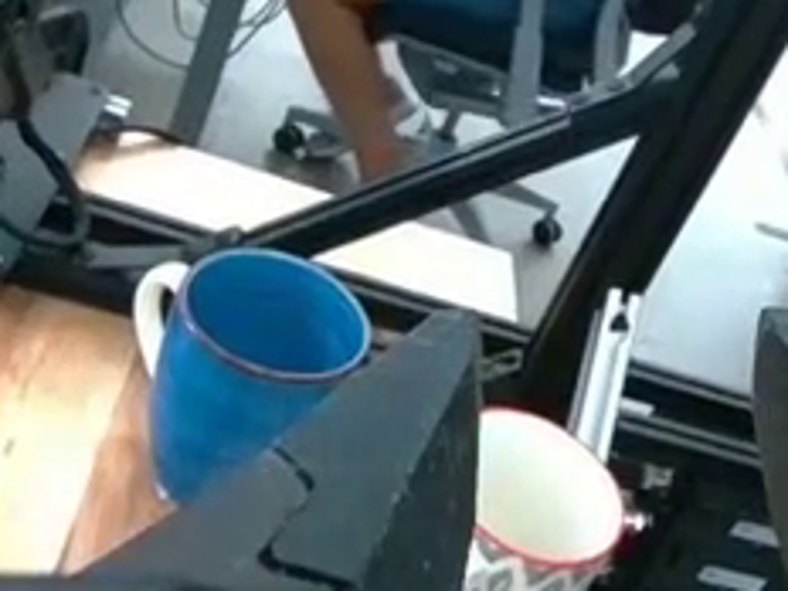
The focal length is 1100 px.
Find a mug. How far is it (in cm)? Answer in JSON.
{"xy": [266, 334], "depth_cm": 50.6}
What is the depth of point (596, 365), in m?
0.60
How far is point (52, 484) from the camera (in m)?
0.48
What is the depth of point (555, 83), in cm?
198.2
